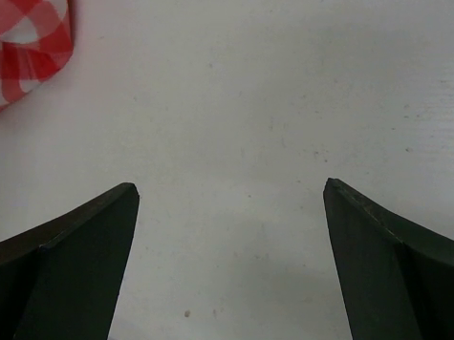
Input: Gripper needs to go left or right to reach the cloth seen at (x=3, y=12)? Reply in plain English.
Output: I'm going with left.
